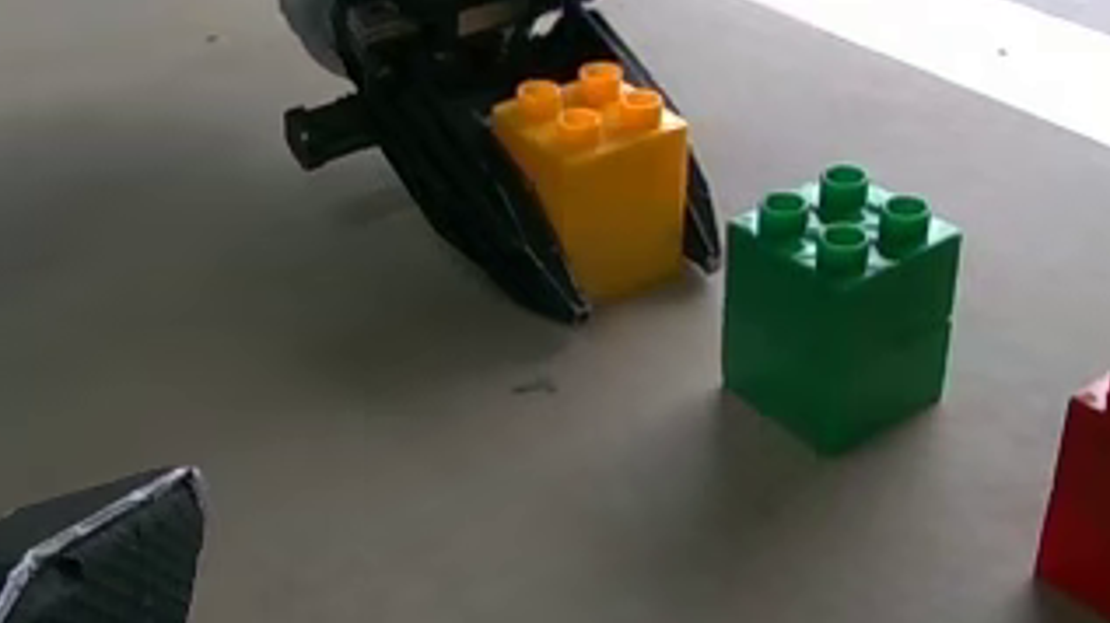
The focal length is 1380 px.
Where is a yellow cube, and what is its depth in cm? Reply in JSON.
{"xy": [600, 152], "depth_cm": 29.8}
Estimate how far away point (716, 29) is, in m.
0.433
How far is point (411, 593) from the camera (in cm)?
23.7
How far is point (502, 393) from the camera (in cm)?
28.3
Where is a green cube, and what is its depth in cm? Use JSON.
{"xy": [842, 264], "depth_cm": 24.0}
